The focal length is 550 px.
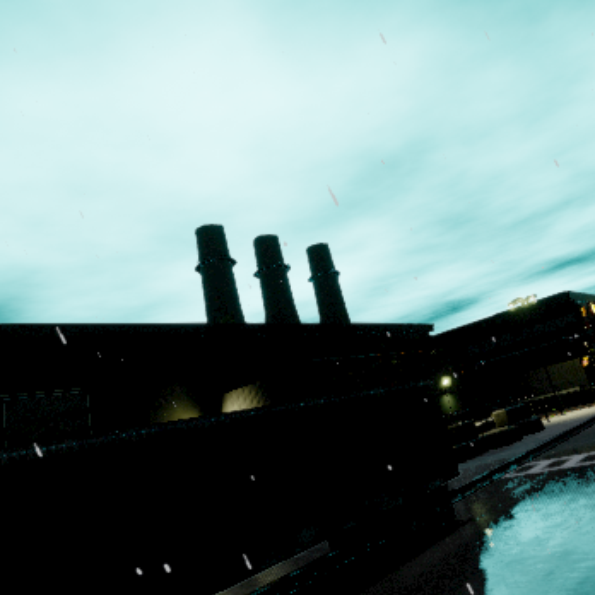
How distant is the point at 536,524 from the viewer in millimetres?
13472

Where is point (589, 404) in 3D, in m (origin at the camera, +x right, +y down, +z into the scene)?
(25.35, 9.09, 46.22)

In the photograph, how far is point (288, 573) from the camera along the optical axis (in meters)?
14.1

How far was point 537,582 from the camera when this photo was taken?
31.5 ft

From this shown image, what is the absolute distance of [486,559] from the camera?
1171 cm

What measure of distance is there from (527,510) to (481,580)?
18.1ft

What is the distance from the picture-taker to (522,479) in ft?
66.6

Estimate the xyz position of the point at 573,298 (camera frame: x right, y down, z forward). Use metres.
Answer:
(28.84, -0.03, 54.72)

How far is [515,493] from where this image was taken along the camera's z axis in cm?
1806

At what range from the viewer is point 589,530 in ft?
38.4

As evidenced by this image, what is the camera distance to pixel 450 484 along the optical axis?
863 inches

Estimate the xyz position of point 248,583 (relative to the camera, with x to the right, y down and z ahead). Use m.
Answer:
(-1.10, 6.98, 14.31)

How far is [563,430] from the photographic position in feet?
104
